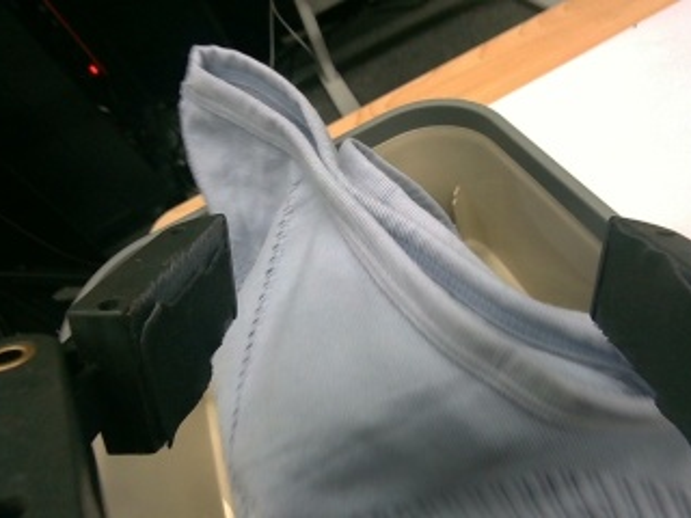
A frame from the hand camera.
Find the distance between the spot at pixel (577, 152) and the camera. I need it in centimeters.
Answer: 27.2 cm
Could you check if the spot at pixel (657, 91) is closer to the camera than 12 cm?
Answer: no
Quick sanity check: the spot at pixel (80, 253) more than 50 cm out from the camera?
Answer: yes
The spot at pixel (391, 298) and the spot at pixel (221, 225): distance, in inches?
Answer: 2.7 in
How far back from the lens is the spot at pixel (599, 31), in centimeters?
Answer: 36.3 cm
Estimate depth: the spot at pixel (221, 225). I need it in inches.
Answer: 4.0 in
